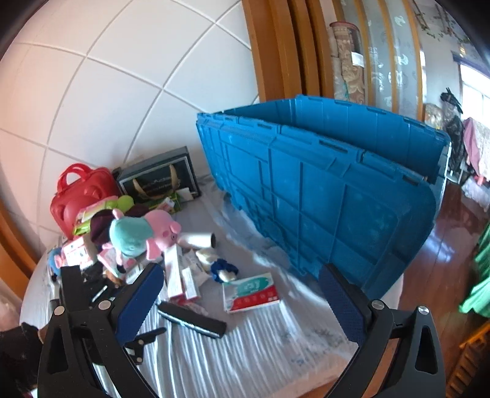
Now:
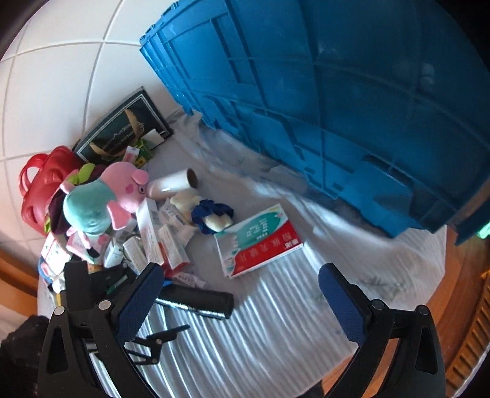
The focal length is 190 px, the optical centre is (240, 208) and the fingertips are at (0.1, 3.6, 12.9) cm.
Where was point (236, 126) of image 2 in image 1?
[254, 216]
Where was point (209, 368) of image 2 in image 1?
[196, 371]
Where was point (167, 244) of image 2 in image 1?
[187, 281]
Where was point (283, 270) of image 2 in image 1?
[263, 315]
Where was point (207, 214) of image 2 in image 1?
[221, 269]
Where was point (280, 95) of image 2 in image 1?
[282, 216]
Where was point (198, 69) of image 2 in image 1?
[239, 173]
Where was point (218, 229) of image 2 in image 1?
[226, 280]
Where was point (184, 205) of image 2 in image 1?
[206, 259]
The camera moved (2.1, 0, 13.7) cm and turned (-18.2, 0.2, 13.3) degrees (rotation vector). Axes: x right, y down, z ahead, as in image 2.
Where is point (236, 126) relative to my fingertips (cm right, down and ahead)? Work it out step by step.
Match in image 1: (254, 216)
Lens distortion: too large to triangulate
Depth ~ 23.8 cm
Right of the camera ~ -0.6 cm
Down from the camera ~ -11.1 cm
From the fingertips = (right, down, depth) - fingertips = (-0.6, -11.1, 23.8) - (0.1, 3.6, 12.9) = (-0.7, -14.7, 10.9) cm
If I closed now, would that point be between the fingertips? no
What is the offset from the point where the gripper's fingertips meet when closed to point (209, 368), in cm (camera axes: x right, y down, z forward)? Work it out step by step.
Match in image 1: (196, 371)
Lens distortion: too large to triangulate
Depth ~ 18.5 cm
Right of the camera ~ -4.2 cm
Down from the camera ~ 21.5 cm
From the fingertips = (right, down, depth) - fingertips = (-4.2, 21.5, 18.5) - (0.1, 3.6, 12.9) = (-4.3, 17.9, 5.6) cm
If I closed now, would that point be between the fingertips? no
